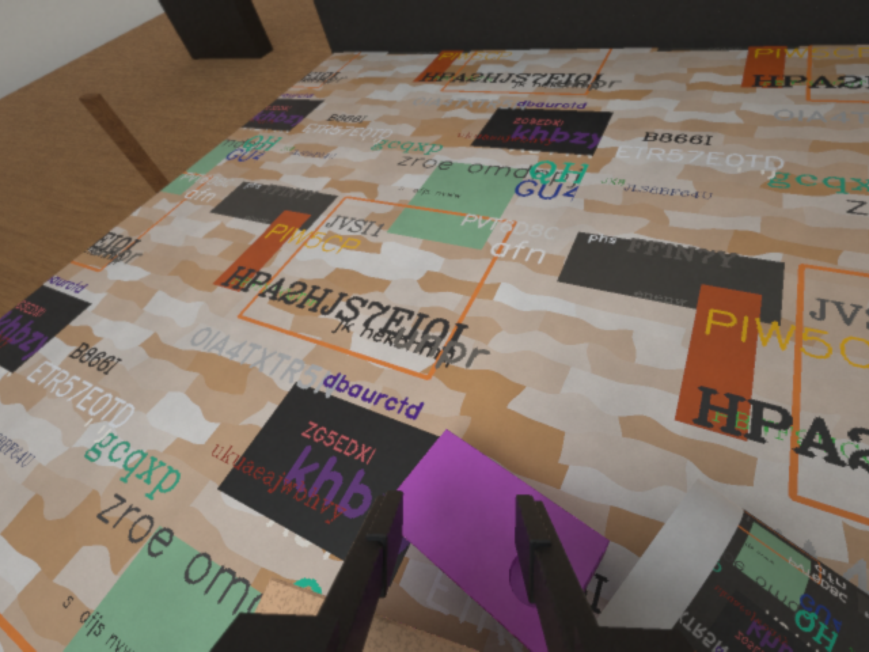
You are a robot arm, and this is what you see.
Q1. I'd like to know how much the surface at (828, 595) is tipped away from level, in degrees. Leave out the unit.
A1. 30

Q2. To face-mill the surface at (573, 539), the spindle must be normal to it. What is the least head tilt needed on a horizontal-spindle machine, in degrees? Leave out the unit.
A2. 90

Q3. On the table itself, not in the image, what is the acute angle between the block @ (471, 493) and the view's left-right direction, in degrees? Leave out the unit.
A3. 40

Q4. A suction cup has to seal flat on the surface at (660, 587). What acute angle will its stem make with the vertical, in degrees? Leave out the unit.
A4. 23

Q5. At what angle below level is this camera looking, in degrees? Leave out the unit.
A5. 50

